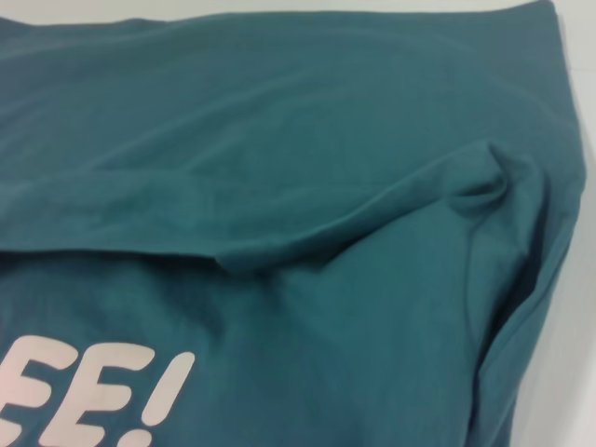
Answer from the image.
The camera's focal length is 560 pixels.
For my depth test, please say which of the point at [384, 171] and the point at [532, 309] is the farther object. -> Of the point at [384, 171] and the point at [532, 309], the one sitting further away is the point at [384, 171].
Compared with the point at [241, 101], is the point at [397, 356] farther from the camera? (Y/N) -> N
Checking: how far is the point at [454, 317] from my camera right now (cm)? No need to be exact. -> The depth of the point at [454, 317] is 26 cm.
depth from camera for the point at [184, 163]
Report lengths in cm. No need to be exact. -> The depth at the point at [184, 163] is 36 cm.
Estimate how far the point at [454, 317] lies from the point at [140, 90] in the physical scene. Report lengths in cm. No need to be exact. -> The real-world distance between the point at [140, 90] and the point at [454, 317] is approximately 29 cm.
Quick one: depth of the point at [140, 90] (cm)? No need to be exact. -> The distance from the camera to the point at [140, 90] is 42 cm.
